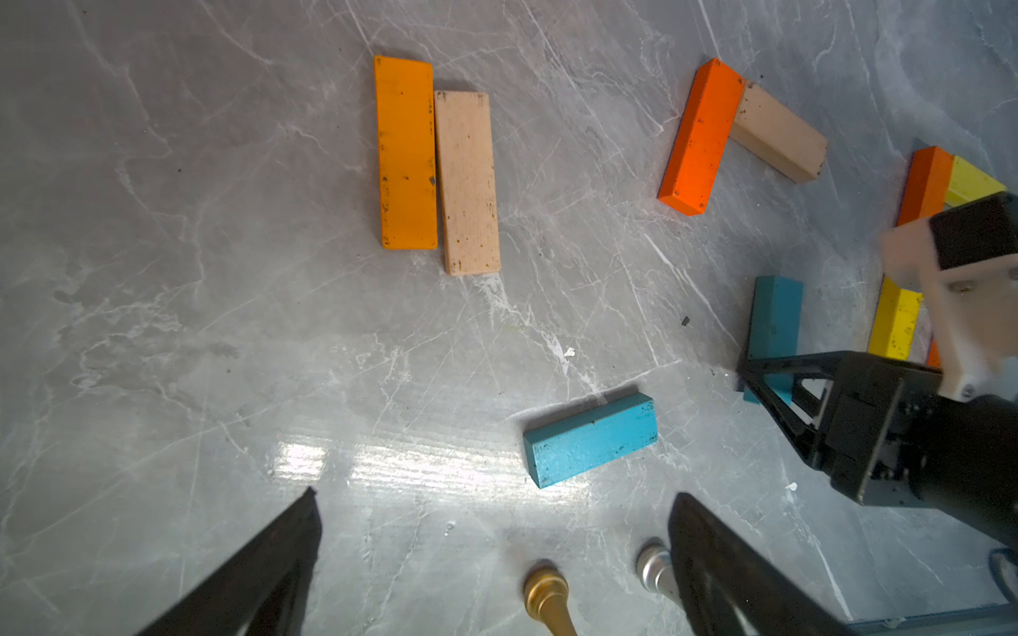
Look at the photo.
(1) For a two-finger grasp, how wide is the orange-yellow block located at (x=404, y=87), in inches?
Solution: That'd be about 1.1in.
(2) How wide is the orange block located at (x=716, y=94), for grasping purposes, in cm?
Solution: About 3.2cm across.
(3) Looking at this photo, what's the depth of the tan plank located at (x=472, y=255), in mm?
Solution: That's 194mm.
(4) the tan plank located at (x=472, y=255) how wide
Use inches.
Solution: Somewhere near 1.1in.
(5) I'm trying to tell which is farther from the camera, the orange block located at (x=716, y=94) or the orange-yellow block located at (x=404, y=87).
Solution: I think the orange block.
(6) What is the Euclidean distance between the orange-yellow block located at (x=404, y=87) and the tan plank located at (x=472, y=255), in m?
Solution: Just about 0.084m.
